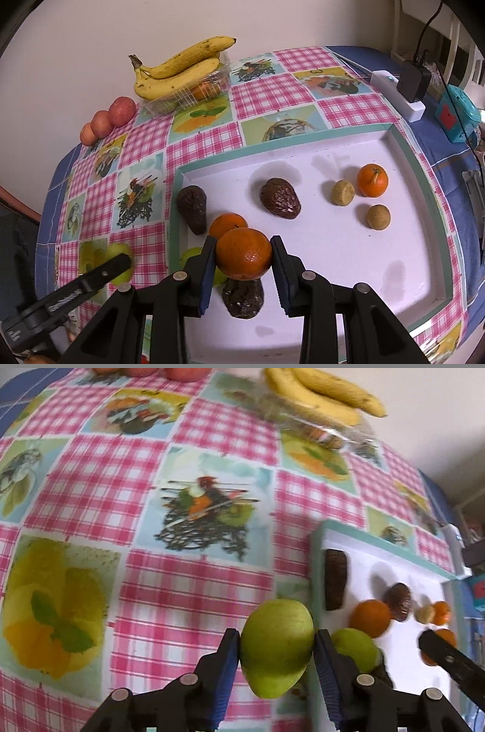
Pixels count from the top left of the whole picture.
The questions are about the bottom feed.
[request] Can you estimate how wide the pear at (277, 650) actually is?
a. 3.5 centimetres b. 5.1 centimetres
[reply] a. 3.5 centimetres
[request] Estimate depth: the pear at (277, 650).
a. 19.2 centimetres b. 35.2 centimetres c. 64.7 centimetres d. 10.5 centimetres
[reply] d. 10.5 centimetres
